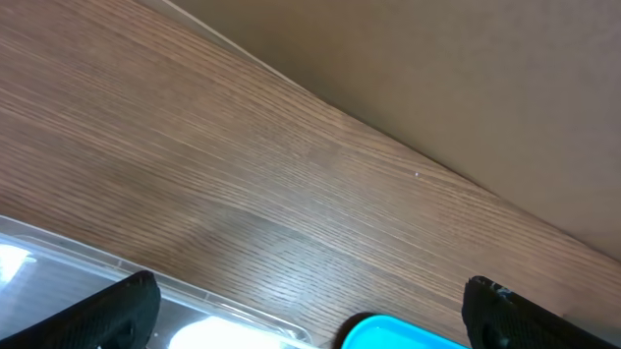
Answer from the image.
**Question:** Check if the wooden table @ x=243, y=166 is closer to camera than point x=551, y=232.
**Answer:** Yes

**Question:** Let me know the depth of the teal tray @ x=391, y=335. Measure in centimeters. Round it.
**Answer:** ~35 centimeters

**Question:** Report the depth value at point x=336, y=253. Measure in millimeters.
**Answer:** ~362 millimeters

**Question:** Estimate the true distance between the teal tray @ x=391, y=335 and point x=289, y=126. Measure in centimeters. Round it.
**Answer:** ~27 centimeters

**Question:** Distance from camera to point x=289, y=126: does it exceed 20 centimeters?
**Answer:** Yes

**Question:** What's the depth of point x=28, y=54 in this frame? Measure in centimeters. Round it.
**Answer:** ~32 centimeters

